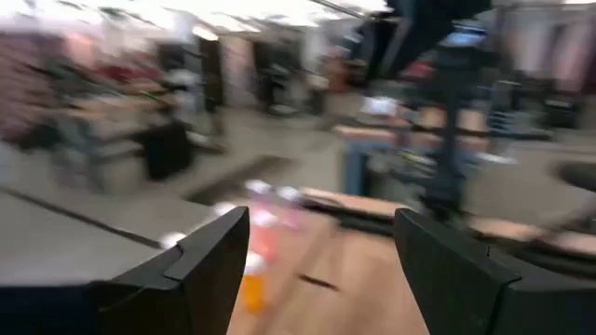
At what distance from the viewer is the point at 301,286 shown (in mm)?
575

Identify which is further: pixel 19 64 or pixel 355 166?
pixel 19 64

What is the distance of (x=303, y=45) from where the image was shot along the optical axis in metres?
5.33

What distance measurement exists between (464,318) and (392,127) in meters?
1.86

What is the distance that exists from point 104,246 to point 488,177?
11.623 feet

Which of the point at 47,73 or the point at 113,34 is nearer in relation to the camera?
the point at 47,73

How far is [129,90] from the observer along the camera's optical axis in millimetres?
3318

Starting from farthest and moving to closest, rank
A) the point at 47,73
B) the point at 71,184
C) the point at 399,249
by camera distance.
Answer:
the point at 71,184, the point at 47,73, the point at 399,249

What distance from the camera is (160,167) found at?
3.35 meters

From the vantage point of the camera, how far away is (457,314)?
0.07 metres

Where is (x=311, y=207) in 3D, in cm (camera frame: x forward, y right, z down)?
(85.2, 3.3, 10.4)

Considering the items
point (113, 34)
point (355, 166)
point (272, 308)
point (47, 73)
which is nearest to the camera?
point (272, 308)

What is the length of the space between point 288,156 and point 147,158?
1.71 m

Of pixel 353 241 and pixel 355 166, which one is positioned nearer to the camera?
pixel 353 241

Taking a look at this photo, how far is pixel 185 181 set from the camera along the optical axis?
10.916 ft

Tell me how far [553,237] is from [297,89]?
5.25 metres

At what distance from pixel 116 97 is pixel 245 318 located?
3.56 m

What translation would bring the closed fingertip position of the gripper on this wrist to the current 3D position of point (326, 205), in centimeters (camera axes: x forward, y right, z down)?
(74.1, 6.4, 8.0)

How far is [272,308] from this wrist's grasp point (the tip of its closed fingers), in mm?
263

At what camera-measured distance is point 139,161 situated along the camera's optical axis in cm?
390.4

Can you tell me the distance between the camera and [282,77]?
5.49 m

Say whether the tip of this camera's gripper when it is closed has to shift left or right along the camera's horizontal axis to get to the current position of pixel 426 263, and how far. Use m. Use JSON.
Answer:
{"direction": "right", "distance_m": 0.026}

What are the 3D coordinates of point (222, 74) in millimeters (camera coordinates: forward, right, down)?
(4614, -1193, -1460)

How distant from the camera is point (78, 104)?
9.600 ft

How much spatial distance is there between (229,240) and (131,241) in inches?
100.61

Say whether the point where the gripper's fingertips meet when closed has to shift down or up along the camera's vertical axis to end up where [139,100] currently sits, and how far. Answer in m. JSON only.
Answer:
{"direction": "up", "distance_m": 0.788}

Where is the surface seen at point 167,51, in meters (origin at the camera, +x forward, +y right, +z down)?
(3.804, -1.686, -1.505)
